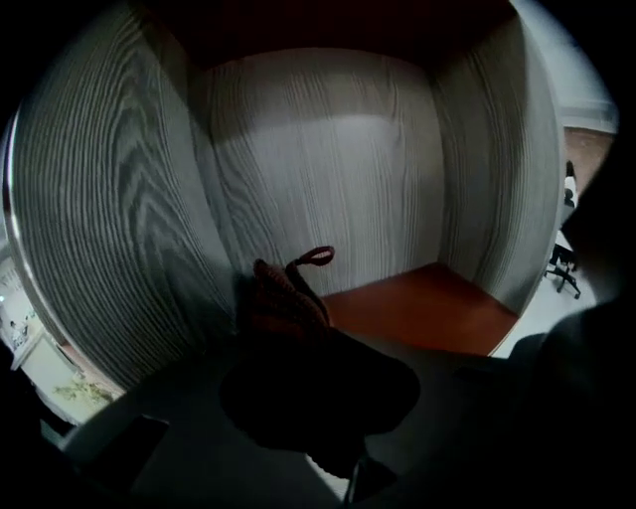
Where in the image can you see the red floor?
(417, 309)

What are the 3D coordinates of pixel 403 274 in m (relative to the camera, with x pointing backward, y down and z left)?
(-0.181, 0.027, -0.112)

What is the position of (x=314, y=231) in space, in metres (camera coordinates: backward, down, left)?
(-0.146, -0.023, 0.004)

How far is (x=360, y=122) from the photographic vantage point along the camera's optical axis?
0.369ft

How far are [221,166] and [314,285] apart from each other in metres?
0.153

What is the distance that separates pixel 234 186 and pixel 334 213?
0.316 ft

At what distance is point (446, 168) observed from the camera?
130mm

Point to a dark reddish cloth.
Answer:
(283, 299)

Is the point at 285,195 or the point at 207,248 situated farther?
the point at 285,195

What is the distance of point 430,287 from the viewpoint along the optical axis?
15.3 cm

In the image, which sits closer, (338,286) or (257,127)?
(257,127)

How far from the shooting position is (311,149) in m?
0.117

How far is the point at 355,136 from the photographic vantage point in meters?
0.117

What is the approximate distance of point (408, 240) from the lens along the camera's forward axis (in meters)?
0.170

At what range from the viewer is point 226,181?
0.113 metres

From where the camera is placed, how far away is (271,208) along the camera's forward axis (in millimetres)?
130

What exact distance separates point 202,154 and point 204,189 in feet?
0.108

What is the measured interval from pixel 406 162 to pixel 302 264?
159 millimetres
